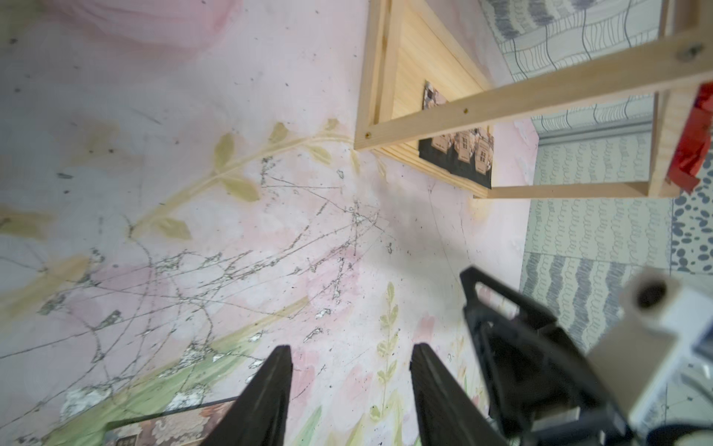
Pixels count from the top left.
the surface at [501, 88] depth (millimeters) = 159
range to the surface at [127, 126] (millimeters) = 144
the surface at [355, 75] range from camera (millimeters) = 257
